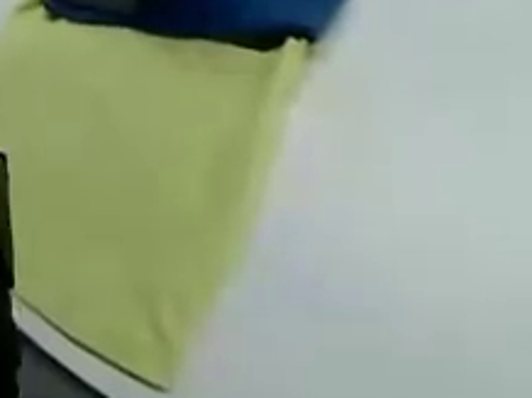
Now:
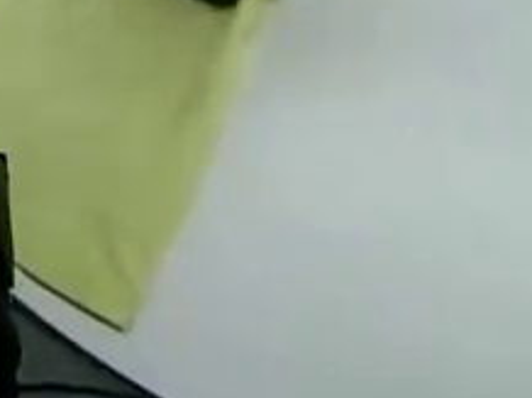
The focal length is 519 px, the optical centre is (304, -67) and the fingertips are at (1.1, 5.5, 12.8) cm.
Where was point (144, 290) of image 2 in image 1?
[183, 349]
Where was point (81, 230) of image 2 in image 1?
[121, 291]
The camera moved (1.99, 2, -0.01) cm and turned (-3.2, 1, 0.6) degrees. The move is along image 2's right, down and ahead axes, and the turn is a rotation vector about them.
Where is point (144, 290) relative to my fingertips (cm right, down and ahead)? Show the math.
Match in image 1: (183, 349)
Lens distortion: too large to triangulate
Depth by eye ≈ 20.6 cm
Right of the camera ≈ -8.1 cm
Down from the camera ≈ 18.0 cm
From the fingertips = (right, down, depth) − fingertips = (-8.1, 18.0, 20.6) − (1.1, 5.5, 12.8) = (-9.2, 12.5, 7.8) cm
If I closed now, would that point be between the fingertips? no
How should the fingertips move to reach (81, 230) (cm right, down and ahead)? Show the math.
Match in image 1: (121, 291)
Lens distortion: too large to triangulate
Depth by eye ≈ 23.9 cm
Right of the camera ≈ -12.6 cm
Down from the camera ≈ 16.9 cm
From the fingertips = (right, down, depth) − fingertips = (-12.6, 16.9, 23.9) − (1.1, 5.5, 12.8) = (-13.7, 11.4, 11.1) cm
If I closed now, would that point be between the fingertips? no
